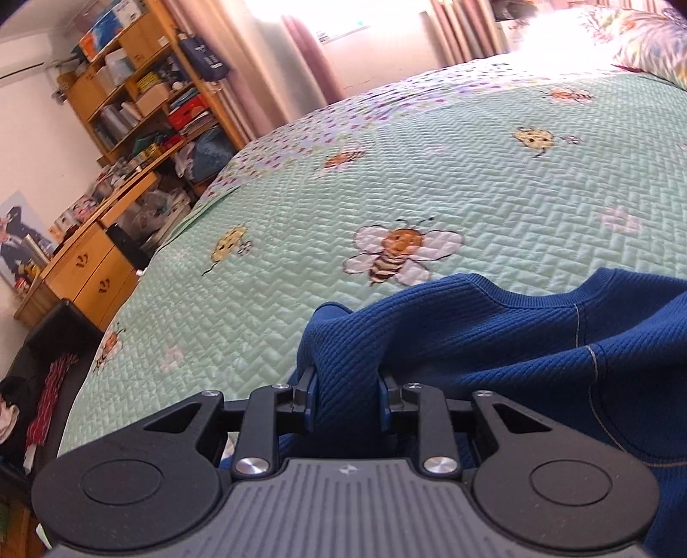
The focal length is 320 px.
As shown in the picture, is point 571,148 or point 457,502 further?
point 571,148

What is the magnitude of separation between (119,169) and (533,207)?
238.0 cm

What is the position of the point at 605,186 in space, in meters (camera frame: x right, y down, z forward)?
(0.318, -0.135, 0.284)

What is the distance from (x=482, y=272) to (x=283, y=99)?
2171 millimetres

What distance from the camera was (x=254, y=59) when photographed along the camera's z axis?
1668mm

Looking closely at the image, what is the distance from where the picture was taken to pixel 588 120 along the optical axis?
40.1 cm

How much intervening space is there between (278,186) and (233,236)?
19.2 centimetres

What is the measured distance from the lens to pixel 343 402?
115 millimetres

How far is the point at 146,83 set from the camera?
1.538 m

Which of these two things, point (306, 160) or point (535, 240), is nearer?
point (535, 240)

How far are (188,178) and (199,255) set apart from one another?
5.726 feet

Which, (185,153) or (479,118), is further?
(185,153)

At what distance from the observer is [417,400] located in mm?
100

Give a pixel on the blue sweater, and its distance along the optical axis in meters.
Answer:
(494, 344), 0.141 meters

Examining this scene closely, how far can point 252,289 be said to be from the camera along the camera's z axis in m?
0.431

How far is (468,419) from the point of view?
0.278 feet

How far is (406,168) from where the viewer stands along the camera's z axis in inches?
19.68

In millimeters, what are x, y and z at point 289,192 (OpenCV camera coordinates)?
(-122, -217, 642)
